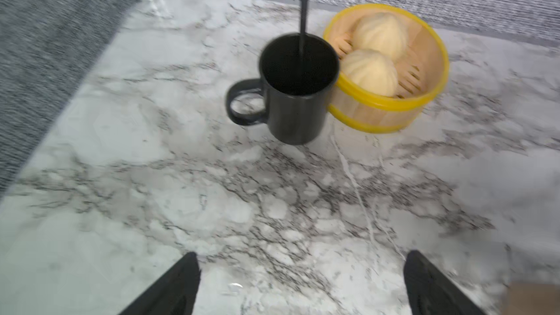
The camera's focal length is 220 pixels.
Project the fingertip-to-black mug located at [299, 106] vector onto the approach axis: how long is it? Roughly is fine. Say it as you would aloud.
fourteen centimetres
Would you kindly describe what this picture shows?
A dark mug with a thin dark rod standing in it sits beside a yellow-rimmed round basket of pale, bun-like items on a marble-patterned surface, with two dark gripper fingers visible at the lower edge.
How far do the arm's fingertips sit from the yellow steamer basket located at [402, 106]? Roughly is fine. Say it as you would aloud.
twenty-one centimetres
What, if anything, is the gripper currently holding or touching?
The gripper does not appear to be holding or touching anything.
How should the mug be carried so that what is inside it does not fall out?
Upright, with a steady grip.
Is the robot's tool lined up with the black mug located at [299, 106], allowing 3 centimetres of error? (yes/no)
yes
